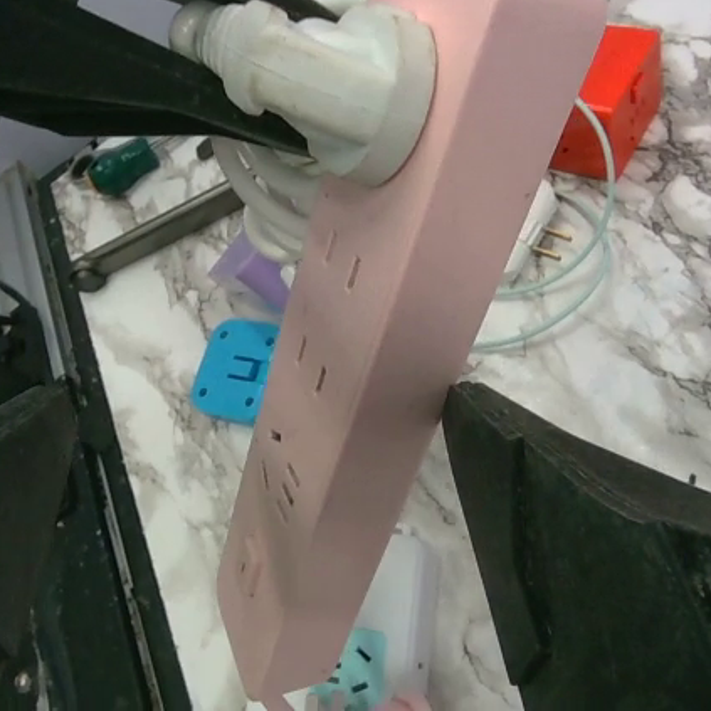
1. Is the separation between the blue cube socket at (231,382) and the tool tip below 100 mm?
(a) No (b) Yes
(a) No
